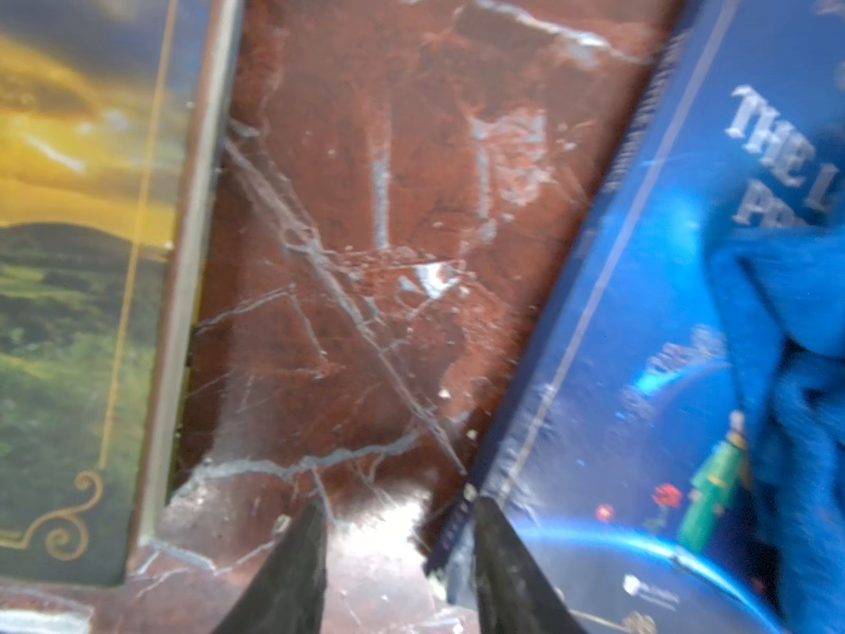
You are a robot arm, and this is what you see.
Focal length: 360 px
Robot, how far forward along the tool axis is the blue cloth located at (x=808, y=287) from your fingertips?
30 millimetres.
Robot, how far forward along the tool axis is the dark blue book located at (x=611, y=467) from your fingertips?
17 millimetres.
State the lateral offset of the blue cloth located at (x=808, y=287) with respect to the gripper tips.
115 millimetres right.
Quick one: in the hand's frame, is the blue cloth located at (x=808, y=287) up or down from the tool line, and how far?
49 millimetres up.
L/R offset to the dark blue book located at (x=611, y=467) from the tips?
66 millimetres right.
